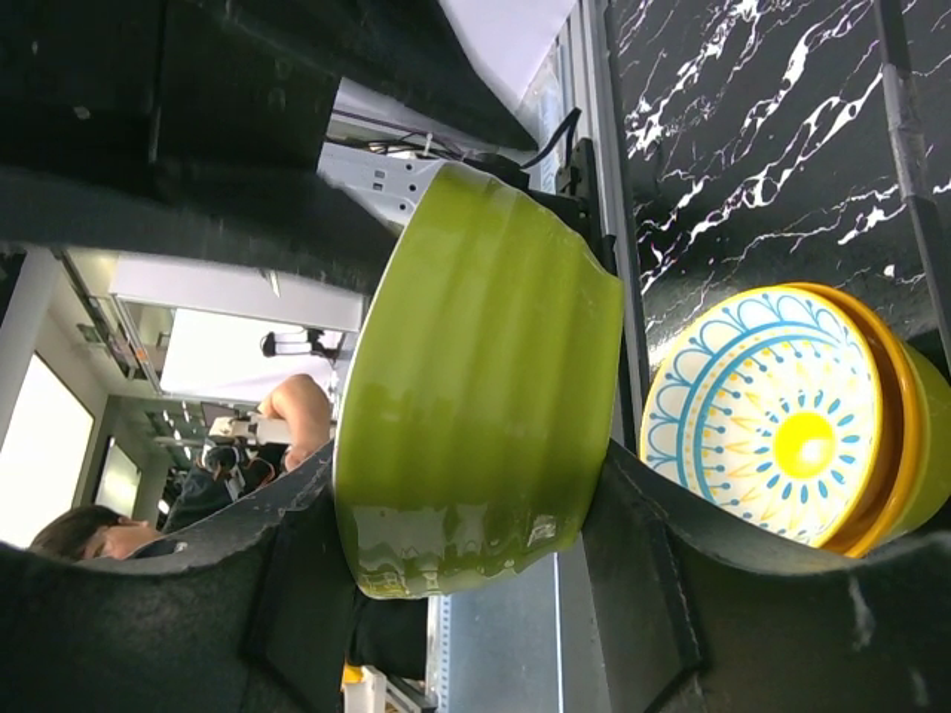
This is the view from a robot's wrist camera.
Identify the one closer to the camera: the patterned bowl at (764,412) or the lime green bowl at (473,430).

The lime green bowl

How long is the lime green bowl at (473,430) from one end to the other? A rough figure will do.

9 centimeters

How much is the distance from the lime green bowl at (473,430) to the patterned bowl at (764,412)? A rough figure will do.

23 centimeters

